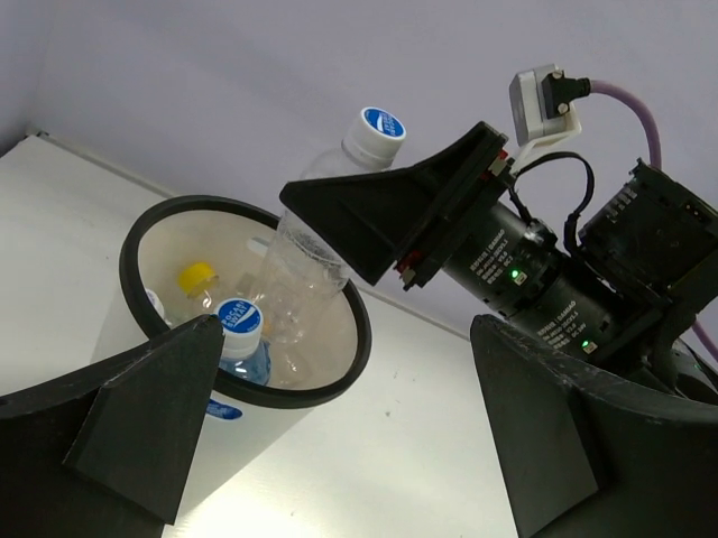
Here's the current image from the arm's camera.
lateral gap from the fingertips to the bottle at pixel (245, 358): Left: 0.065 meters.
forward reach from fingertips to the blue label at pixel (377, 118): 0.135 meters.
lateral correction for the bin at pixel (185, 230): Left.
end effector advance needed to reach the bottle at pixel (245, 358): 0.048 meters.
